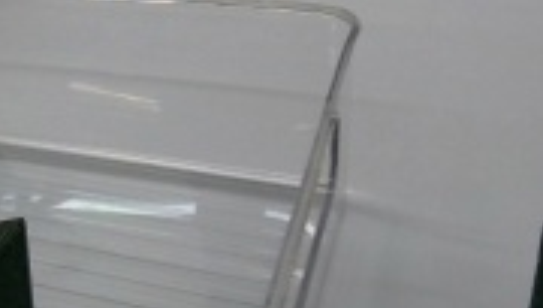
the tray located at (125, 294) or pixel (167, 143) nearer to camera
tray located at (125, 294)
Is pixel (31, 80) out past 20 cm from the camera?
Yes.
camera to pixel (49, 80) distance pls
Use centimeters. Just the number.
33.3
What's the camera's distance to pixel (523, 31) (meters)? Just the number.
0.344
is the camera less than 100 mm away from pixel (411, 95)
No.
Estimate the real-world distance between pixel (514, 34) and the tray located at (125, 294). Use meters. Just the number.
0.235
